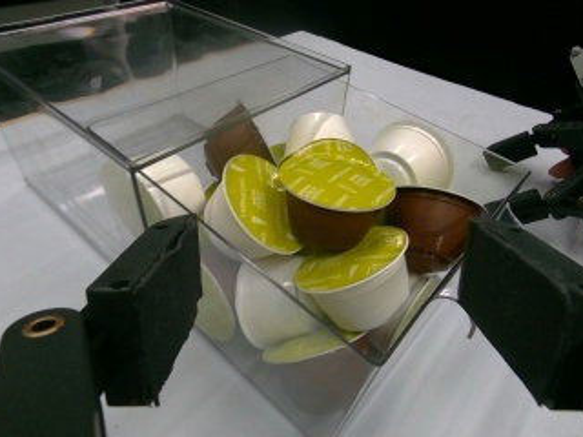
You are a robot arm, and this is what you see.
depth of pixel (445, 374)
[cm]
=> 26.2 cm
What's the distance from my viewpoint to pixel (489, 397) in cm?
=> 25.3 cm
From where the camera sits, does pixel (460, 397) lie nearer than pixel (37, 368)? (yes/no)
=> No
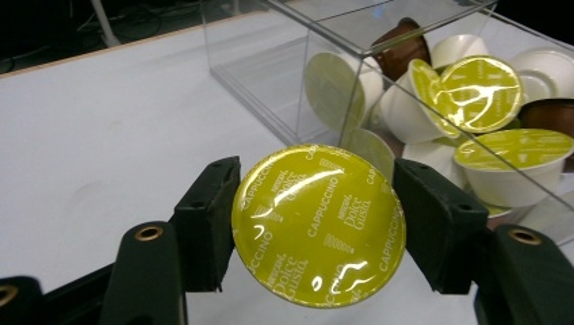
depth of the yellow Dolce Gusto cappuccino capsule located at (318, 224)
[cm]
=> 8.9 cm
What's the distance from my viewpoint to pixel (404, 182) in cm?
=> 9.3 cm
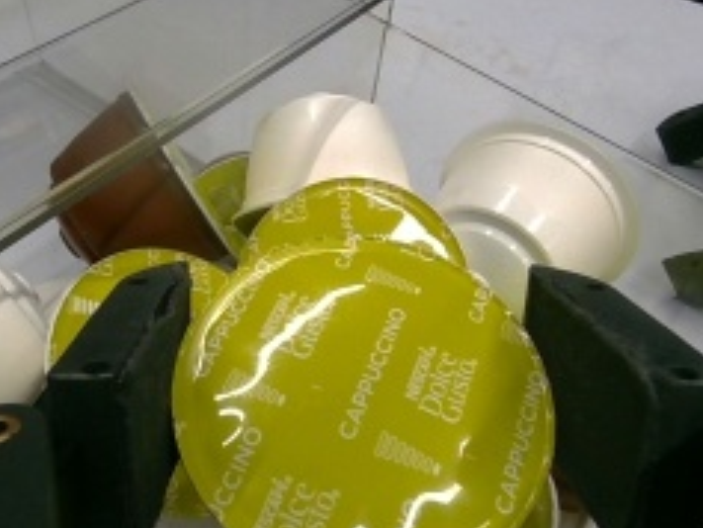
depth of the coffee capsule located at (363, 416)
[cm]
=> 8.7 cm
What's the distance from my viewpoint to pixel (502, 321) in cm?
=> 9.6 cm
